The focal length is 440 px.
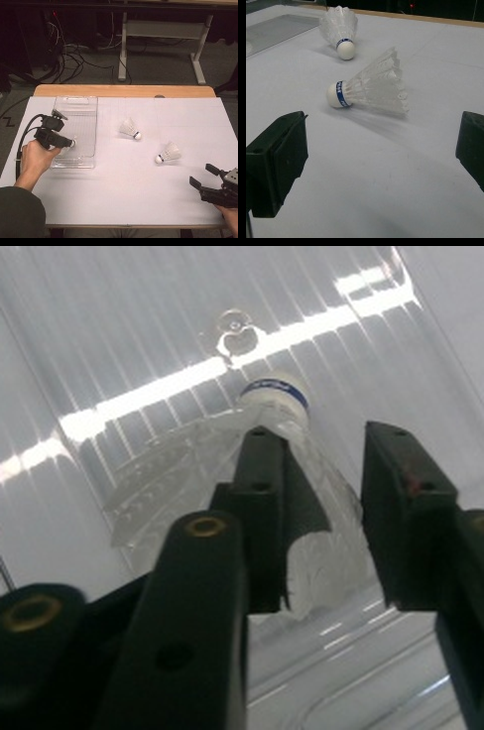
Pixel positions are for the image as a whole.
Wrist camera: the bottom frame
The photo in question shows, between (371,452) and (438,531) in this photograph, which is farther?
(371,452)

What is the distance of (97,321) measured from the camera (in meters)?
0.18

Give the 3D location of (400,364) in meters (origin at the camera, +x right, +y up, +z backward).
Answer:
(0.065, 0.051, -0.173)

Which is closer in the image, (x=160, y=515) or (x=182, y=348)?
(x=160, y=515)

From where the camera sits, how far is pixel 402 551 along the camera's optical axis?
0.08 metres

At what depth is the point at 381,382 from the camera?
17.3 centimetres

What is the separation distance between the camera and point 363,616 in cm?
16.4

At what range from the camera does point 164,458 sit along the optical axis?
0.15 metres

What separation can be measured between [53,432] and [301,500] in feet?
0.35

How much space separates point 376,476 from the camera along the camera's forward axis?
0.10 m

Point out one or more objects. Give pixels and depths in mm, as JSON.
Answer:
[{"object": "shuttlecock", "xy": [279, 406], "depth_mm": 144}]

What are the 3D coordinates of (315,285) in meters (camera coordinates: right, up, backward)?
(0.030, 0.083, -0.177)

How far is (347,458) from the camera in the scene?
0.559 feet

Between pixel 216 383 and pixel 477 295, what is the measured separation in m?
0.12

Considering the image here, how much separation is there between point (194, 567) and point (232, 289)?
14.2 centimetres

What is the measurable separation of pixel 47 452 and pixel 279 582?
122 millimetres

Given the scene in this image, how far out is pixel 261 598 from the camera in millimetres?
86
